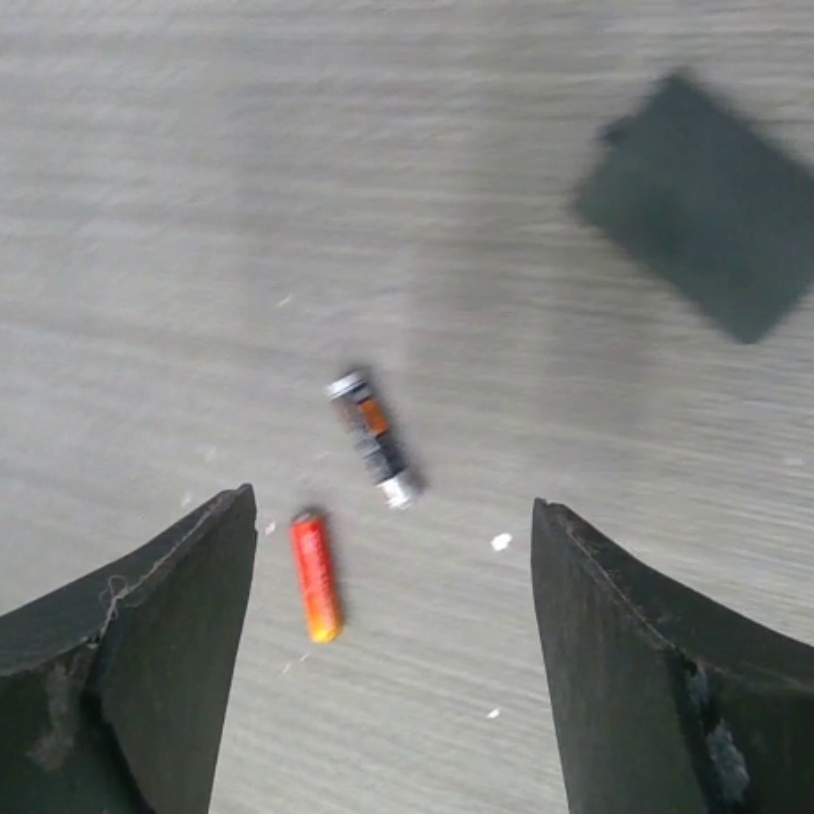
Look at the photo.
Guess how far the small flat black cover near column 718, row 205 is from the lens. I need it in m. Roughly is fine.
0.18 m
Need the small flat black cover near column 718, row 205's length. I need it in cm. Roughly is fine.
6 cm
